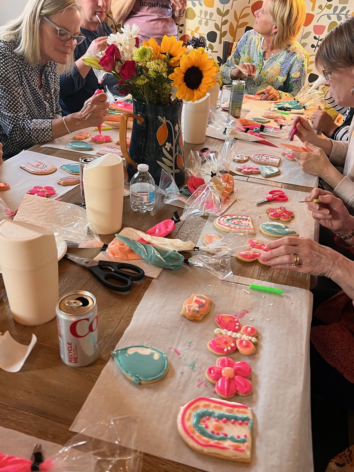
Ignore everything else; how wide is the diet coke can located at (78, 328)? 5.9cm
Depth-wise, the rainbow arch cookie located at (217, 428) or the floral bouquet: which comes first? the rainbow arch cookie
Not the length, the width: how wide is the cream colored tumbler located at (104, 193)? 7.7cm
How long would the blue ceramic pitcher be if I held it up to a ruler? 22.1cm
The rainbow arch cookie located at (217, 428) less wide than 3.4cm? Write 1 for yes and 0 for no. 0
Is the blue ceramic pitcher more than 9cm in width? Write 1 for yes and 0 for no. 1
